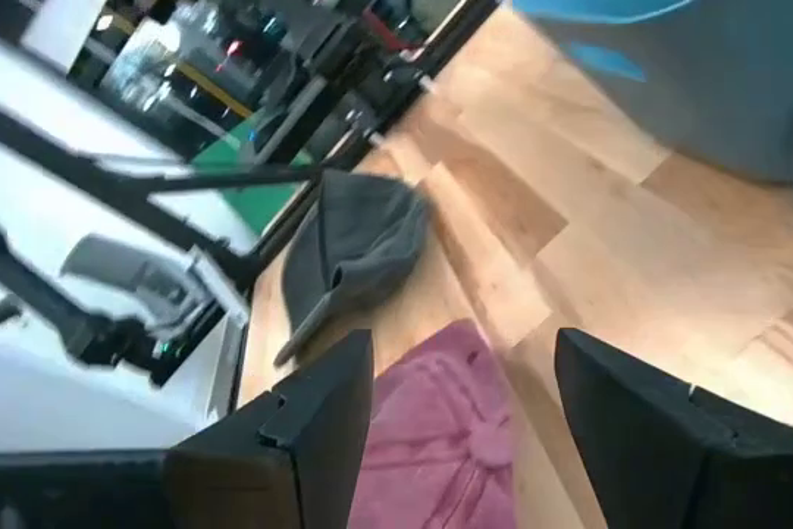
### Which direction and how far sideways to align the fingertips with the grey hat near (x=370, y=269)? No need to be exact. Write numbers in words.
Fifty-five millimetres to the left.

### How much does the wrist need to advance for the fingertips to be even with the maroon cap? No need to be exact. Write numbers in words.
Forty-three millimetres.

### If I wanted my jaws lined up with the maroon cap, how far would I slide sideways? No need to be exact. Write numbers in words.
Six millimetres to the left.

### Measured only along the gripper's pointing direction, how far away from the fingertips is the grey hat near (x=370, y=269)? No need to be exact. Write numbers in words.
Two hundred sixty-eight millimetres.

